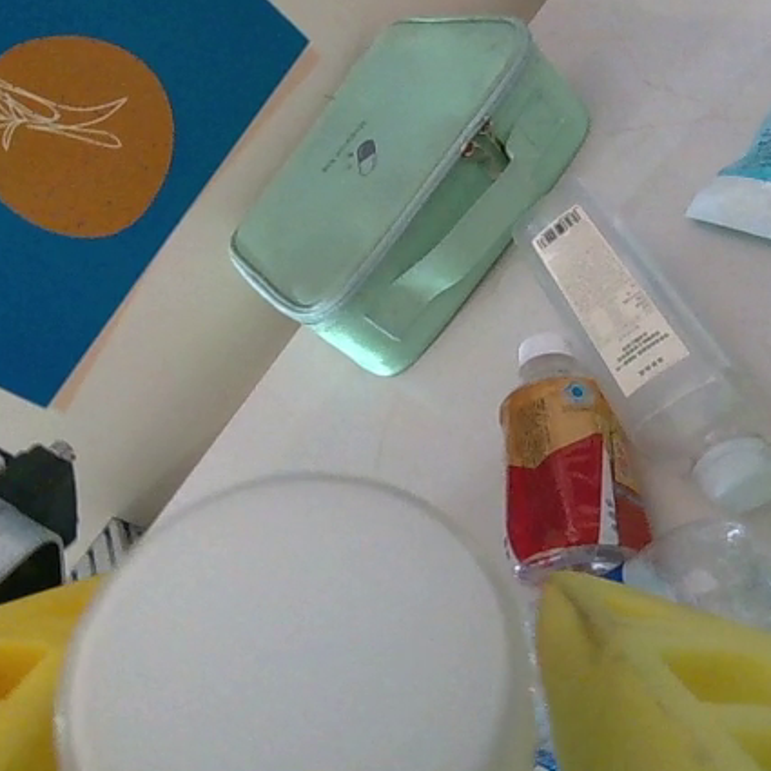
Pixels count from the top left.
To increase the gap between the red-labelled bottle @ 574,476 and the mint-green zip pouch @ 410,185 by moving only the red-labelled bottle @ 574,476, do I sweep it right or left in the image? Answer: right
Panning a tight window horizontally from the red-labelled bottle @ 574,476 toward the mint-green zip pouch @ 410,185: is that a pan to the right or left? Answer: left
